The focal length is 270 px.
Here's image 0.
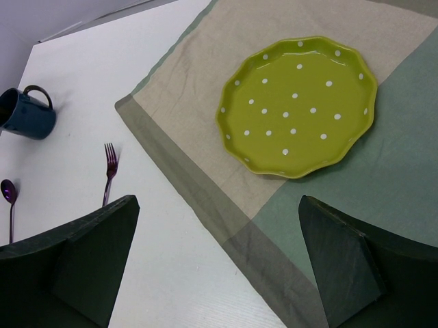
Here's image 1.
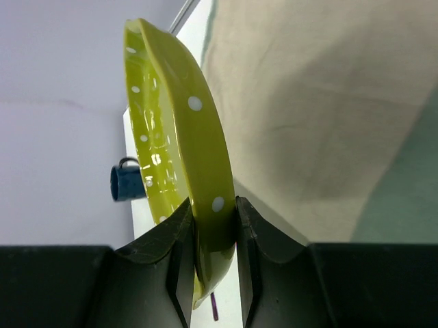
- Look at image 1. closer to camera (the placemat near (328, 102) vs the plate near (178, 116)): The plate
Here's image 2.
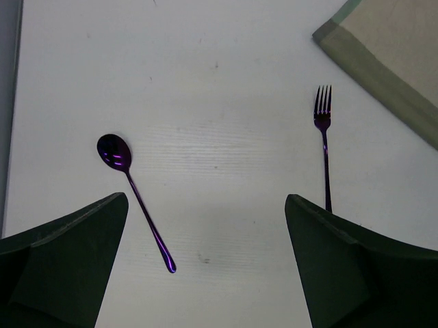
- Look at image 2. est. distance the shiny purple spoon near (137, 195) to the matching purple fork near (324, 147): 26.8 centimetres
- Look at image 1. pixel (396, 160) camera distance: 19.6 centimetres
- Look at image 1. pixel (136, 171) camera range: 64.8 centimetres
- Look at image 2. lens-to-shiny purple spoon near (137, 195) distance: 36.8 centimetres
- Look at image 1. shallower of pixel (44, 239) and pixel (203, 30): Pixel (203, 30)
